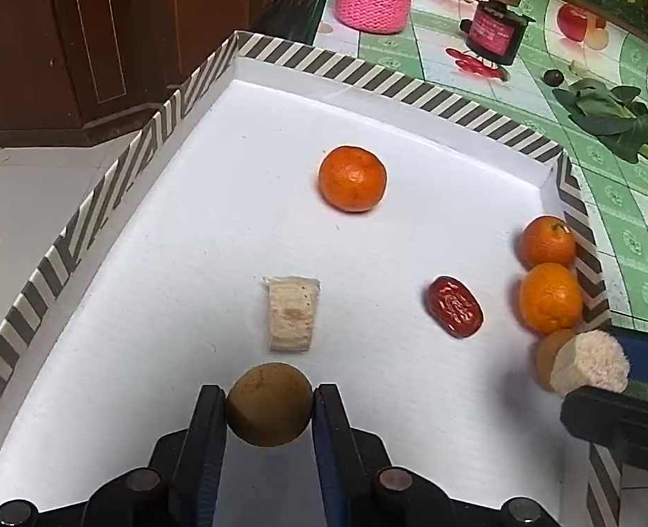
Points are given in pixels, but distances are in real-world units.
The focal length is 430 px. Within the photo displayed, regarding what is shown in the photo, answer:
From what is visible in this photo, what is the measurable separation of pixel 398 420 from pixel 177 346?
8.8 centimetres

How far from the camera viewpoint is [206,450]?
86 mm

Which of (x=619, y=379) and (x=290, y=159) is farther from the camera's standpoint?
(x=290, y=159)

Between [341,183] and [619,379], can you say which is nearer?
[619,379]

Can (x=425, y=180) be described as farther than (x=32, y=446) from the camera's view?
Yes

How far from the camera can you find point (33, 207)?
44.46 inches

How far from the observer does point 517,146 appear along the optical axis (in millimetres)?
252

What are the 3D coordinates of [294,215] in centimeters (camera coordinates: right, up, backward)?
(-1.4, 2.3, -20.2)

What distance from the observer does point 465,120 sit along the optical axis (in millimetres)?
249

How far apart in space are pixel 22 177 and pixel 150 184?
1406mm

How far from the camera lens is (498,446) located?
0.510 ft

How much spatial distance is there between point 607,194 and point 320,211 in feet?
0.816

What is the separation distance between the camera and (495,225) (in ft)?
0.762

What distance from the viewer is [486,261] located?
213 millimetres

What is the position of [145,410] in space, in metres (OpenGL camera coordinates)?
(-0.061, -0.051, -0.135)

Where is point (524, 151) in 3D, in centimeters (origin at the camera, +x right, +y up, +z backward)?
(13.1, 7.2, -25.3)

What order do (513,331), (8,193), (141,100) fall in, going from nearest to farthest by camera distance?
(513,331), (8,193), (141,100)

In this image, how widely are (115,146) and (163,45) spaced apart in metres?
0.394

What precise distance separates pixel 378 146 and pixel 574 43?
0.464 metres

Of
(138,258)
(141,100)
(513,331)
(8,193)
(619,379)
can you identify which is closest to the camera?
(619,379)

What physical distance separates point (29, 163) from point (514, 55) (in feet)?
4.932

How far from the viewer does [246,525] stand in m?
0.122

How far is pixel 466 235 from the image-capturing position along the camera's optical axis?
22.1 centimetres
